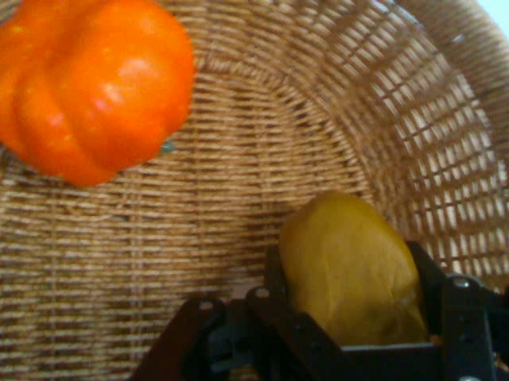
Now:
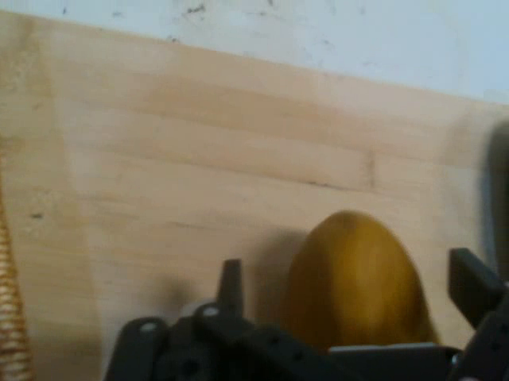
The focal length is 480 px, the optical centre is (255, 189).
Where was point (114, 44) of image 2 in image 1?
out of view
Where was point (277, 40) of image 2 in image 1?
out of view
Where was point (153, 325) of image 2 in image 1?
on the gripper
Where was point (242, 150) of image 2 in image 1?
out of view
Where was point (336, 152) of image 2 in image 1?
out of view
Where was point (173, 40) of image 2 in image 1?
out of view
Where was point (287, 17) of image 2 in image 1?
out of view
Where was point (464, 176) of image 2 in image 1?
out of view
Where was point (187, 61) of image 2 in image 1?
out of view
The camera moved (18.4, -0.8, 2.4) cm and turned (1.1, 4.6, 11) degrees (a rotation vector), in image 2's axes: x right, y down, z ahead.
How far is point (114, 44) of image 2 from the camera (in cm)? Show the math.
In image 1: out of view, so can't triangulate
Estimated depth ≈ 25.7 cm
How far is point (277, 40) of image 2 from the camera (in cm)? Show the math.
In image 1: out of view, so can't triangulate
Estimated depth ≈ 27.8 cm
